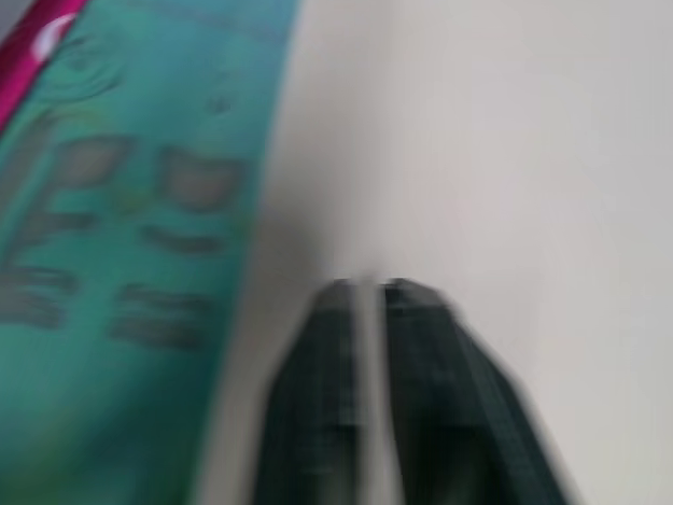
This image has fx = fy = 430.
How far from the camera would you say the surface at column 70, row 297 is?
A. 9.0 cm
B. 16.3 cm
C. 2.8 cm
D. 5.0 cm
A. 9.0 cm
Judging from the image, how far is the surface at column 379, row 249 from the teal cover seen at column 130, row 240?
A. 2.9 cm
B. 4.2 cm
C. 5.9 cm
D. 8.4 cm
C. 5.9 cm
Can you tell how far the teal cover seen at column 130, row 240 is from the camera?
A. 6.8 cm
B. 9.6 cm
B. 9.6 cm
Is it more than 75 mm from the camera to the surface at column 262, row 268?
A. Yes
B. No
A. Yes
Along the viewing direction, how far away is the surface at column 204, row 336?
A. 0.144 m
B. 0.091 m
B. 0.091 m
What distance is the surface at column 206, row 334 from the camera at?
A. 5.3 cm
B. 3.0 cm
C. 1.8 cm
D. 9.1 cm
D. 9.1 cm
